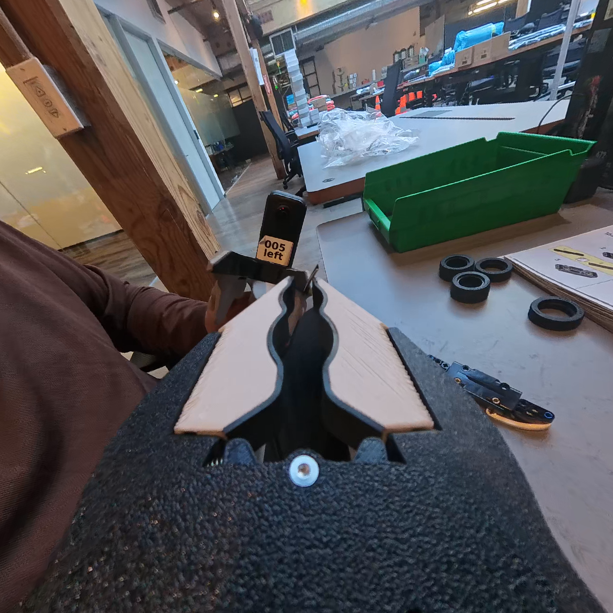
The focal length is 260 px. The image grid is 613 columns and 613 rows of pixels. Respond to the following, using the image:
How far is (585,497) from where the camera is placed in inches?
6.80

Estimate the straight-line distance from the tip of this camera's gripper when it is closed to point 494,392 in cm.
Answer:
20.3

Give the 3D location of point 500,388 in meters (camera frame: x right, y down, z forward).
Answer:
(0.171, 0.072, 0.226)

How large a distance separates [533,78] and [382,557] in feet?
13.32

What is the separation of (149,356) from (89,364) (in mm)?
225

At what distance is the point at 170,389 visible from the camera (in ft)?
0.24

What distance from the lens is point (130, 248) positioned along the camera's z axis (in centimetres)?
352.3

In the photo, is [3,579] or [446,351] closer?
[3,579]

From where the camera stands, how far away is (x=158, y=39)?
4.00 metres

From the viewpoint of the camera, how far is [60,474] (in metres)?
0.20

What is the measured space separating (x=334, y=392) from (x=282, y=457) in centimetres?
19.9

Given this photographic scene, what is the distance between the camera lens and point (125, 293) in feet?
1.32

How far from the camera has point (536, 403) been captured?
22.4cm

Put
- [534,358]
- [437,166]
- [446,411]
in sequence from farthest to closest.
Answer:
[437,166], [534,358], [446,411]

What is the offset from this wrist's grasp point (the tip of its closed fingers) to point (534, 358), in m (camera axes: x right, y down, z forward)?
(0.226, 0.065, 0.102)

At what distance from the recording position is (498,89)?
2.88 metres

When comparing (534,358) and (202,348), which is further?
(534,358)

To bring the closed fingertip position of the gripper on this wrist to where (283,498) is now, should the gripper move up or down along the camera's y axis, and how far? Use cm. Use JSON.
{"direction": "down", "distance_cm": 5.0}

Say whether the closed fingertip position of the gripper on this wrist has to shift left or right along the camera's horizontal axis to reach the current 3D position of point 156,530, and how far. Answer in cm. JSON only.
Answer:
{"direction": "left", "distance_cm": 2.5}

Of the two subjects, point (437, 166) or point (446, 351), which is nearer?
point (446, 351)

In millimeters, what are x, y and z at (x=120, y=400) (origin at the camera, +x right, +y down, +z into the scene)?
(-188, 95, 261)

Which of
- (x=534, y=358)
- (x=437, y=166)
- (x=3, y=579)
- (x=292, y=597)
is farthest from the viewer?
(x=437, y=166)

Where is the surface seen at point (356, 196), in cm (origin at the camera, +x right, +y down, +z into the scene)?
(13.2, -28.9, 67.9)

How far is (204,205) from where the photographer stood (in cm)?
436.5

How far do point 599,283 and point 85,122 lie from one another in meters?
0.93

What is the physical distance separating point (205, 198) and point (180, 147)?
76.1cm

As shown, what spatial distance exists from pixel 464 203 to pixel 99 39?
851 mm
